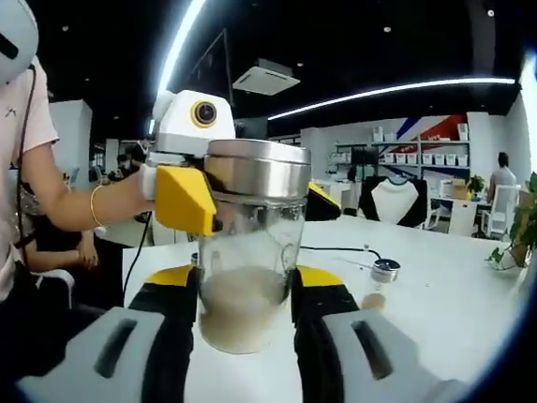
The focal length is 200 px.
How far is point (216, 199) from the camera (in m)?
0.082
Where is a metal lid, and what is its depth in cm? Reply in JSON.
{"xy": [256, 149], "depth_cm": 7.7}
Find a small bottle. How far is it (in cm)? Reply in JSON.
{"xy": [384, 271], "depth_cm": 23.9}
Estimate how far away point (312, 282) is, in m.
0.083
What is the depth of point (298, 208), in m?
0.085
